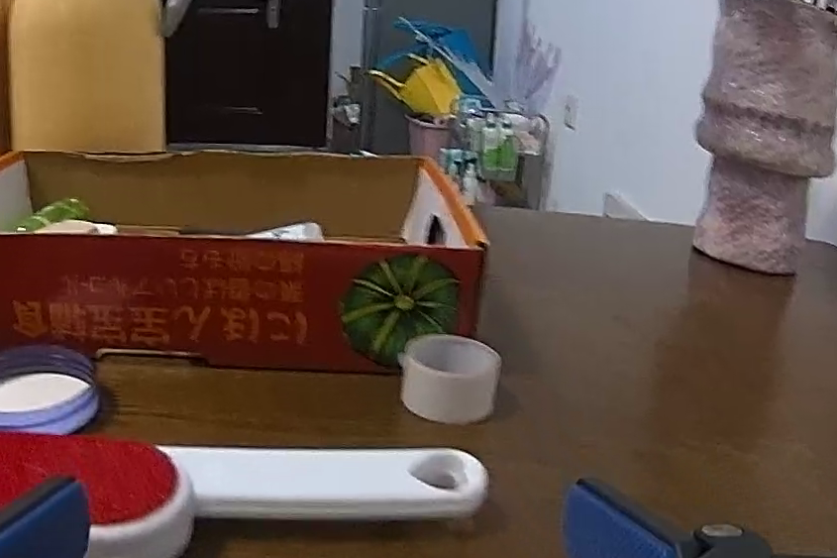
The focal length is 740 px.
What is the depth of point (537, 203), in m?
2.152
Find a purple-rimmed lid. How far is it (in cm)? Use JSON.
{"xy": [29, 385], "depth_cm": 33.9}
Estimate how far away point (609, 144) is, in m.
1.572
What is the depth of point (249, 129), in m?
4.731
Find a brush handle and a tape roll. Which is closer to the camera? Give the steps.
Brush handle: pixel (327, 482), depth: about 25.3 cm
Tape roll: pixel (450, 377), depth: about 32.6 cm
Depths: 25.3 < 32.6
Answer: brush handle
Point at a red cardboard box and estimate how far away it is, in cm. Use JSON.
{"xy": [179, 298], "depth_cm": 35.6}
